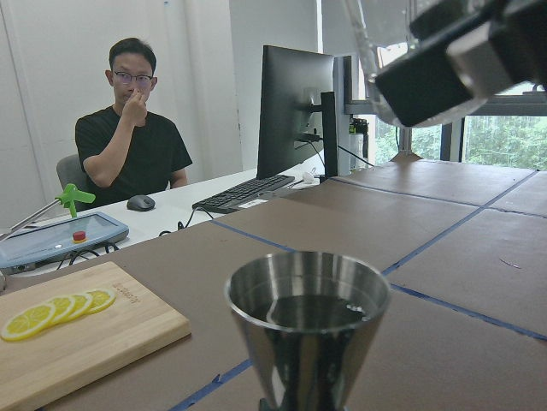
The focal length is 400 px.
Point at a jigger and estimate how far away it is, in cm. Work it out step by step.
Position in the image: (308, 333)
Endpoints: (241, 330), (377, 330)
Size in pixels = 377 - 241 = 136 px
True size ~ 4.1 cm
Depth = focal length * true size / size in pixels = 400 * 4.1 / 136 = 12.1 cm
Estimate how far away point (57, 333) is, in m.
0.435
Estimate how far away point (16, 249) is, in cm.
93.3
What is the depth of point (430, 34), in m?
0.143
